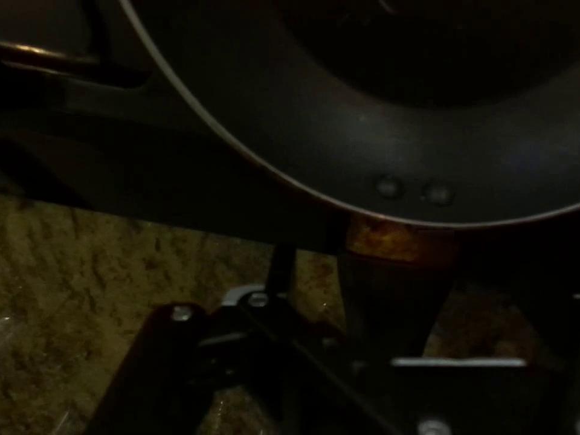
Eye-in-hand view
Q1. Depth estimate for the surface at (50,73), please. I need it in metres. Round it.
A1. 0.19 m.

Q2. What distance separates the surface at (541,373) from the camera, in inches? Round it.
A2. Close to 4 in.

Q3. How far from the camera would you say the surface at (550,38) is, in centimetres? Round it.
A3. I'd estimate 15 cm.

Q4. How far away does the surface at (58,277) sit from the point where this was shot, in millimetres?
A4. 275 mm from the camera.

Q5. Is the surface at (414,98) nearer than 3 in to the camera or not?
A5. No.

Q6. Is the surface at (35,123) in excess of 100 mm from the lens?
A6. Yes.

